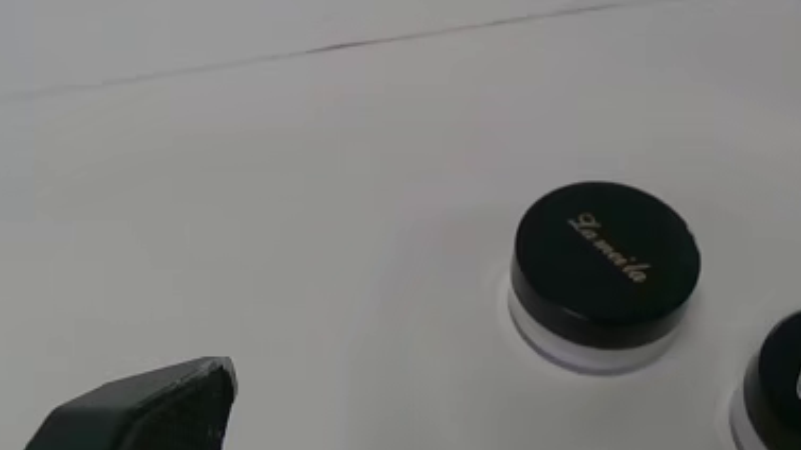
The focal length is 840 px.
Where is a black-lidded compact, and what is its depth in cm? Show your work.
Pixel: (604, 274)
Opposite edges: (570, 368), (630, 187)
Size in pixels = √((630 − 570)² + (368 − 187)²) = 191 px
Physical size ≈ 5.5 cm
Distance from the camera = focal length × physical size ÷ size in pixels = 840 × 5.5 ÷ 191 = 24.2 cm
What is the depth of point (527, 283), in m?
0.221
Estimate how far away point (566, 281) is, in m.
0.220
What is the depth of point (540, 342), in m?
0.230
